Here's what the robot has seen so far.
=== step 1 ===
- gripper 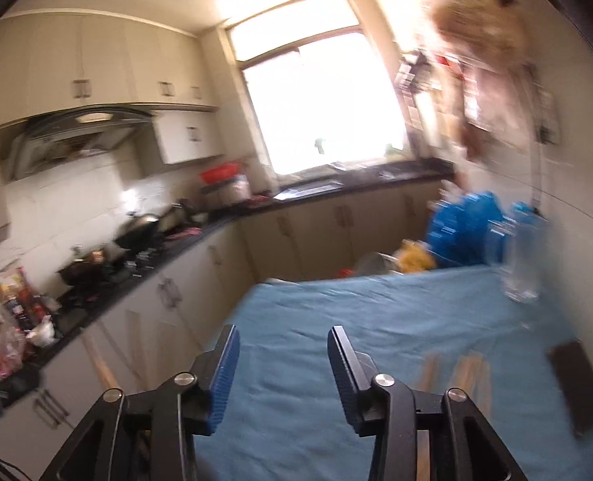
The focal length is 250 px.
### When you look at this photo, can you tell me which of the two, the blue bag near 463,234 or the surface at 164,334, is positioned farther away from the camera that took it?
the surface at 164,334

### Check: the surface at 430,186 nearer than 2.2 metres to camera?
yes

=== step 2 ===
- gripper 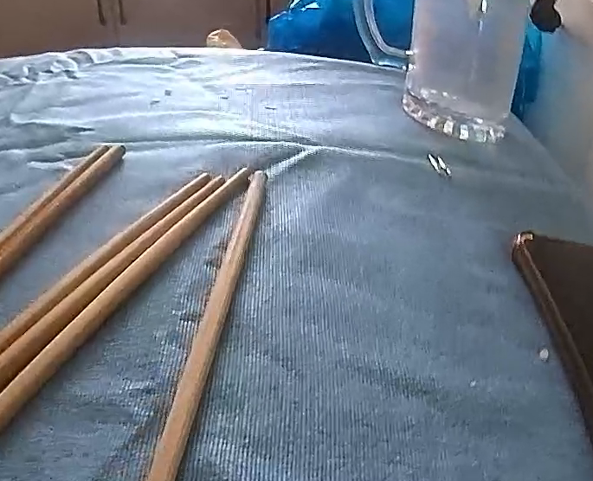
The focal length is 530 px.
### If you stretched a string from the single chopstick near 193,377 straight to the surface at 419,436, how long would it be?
0.07 metres

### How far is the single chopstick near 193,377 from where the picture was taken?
0.15 metres

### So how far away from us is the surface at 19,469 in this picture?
0.12 metres

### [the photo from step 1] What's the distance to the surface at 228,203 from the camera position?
1.64 metres

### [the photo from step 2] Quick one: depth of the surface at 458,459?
0.15 metres

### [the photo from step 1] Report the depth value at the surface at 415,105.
1.42 metres

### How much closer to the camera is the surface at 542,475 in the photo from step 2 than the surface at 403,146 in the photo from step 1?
1.60 metres

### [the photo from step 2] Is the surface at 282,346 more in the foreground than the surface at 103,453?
no

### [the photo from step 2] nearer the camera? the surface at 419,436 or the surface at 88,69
the surface at 419,436

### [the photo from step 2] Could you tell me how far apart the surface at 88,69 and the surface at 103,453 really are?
0.37 metres

